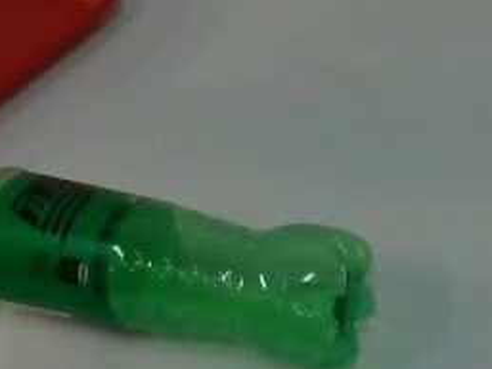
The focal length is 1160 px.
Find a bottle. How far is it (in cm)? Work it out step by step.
Location: (31, 239)
Endpoints: (92, 320), (120, 193)
Apparent span = √((120 - 92)² + (320 - 193)²) = 130 px
True span ≈ 5.4 cm
Distance from the camera = focal length × true span / apparent span = 1160 × 5.4 / 130 = 48.2 cm
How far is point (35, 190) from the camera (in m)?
0.48
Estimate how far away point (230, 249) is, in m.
0.47
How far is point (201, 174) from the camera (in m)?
0.58
